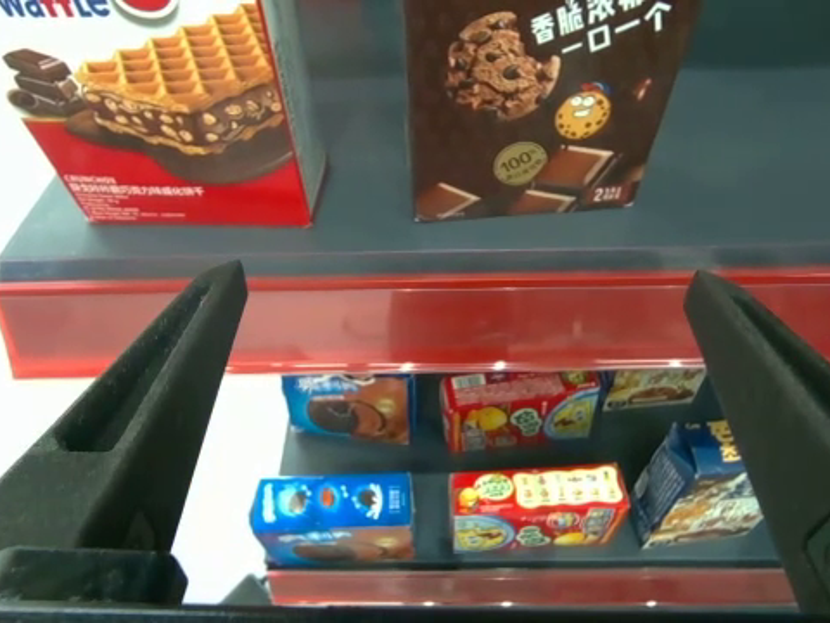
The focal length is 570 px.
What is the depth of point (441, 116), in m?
0.178
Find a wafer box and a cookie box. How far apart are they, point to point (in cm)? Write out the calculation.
Wafer box: at (163, 104), depth ≈ 18.2 cm
Cookie box: at (549, 96), depth ≈ 17.2 cm
Gap across the image ≈ 12.2 cm
Depth gap = 18.2 − 17.2 = 1.0 cm
Total distance = √(gap across the image² + depth gap²) = √(12.2² + 1.0²) = 12.2 cm
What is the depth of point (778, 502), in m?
0.092
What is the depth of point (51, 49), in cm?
16.8
